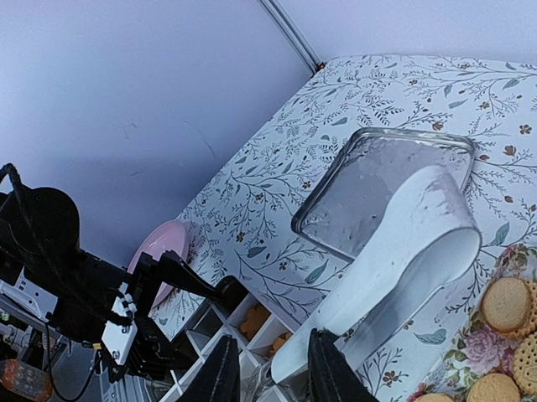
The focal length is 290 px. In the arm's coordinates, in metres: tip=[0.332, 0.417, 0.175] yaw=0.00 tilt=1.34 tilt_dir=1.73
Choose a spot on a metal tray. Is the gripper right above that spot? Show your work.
Metal tray: pixel (377, 185)
Going straight down, the gripper lands at: (391, 387)
Offset right in the picture ≈ 0.047 m (measured parallel to the ground, though from here the point appears left of the landing spot)
Offset up in the picture ≈ 0.216 m
Picture right, in the arm's axes = (cos(yaw), sin(yaw)) = (cos(0.00), sin(0.00)) = (1.000, 0.000)
Picture up, in the arm's axes = (-sin(yaw), cos(yaw)) = (0.000, 1.000)
Move = offset right × picture right + offset up × picture up = 0.047 × (1.000, 0.000) + 0.216 × (0.000, 1.000) = (0.047, 0.216) m
Target = tip + move = (0.332, 0.417) + (0.047, 0.216) = (0.379, 0.633) m
Length of the move = √(0.047² + 0.216²) = 0.221 m
Lined up (within 0.02 m)? 0.221 ≥ 0.02, so no
